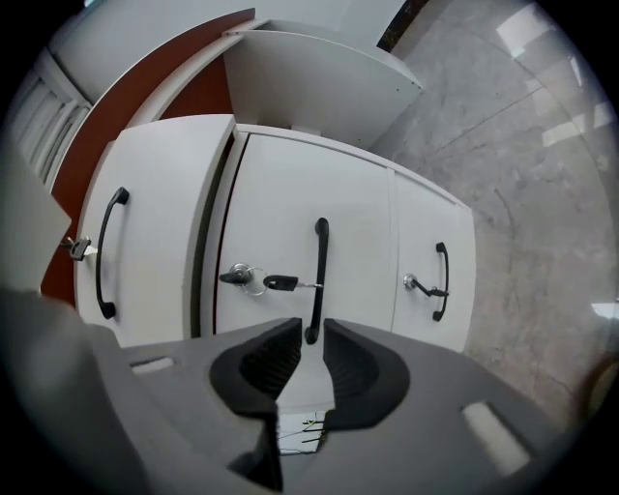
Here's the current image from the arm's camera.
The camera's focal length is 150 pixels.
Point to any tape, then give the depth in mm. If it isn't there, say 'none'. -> none
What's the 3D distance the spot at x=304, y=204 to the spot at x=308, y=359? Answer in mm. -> 163 mm
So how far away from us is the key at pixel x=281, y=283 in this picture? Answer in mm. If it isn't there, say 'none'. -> 111 mm
